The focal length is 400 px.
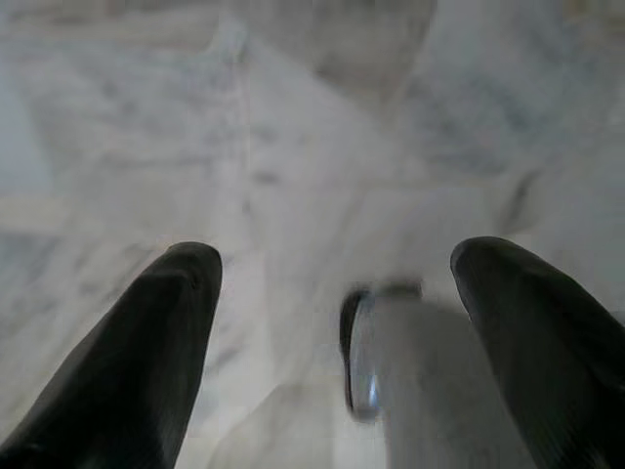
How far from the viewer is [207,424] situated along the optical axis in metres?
0.642

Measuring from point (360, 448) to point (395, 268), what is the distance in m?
0.297

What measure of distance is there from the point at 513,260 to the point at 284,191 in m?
0.550

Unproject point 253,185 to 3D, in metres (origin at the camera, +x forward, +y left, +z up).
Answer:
(0.624, 0.098, 0.076)

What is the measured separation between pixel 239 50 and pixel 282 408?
57.4 cm

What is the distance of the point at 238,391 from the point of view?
2.092 feet

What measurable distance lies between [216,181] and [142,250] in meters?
0.164

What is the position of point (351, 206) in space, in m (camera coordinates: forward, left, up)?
(0.618, -0.055, 0.042)

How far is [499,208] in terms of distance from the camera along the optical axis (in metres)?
0.638

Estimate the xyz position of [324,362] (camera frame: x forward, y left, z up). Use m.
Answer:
(0.630, -0.014, -0.203)

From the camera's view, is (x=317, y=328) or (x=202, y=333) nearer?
(x=202, y=333)

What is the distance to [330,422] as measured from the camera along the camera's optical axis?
63.4 cm

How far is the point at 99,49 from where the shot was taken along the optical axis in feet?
2.437

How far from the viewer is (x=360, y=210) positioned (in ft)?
2.024

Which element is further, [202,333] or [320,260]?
[320,260]

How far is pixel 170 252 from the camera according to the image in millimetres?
90

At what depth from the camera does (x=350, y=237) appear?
620 mm

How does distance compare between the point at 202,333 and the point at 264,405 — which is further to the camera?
the point at 264,405

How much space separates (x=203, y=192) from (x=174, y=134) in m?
0.107

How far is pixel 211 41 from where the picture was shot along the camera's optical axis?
0.630 metres

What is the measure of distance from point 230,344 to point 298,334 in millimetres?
109
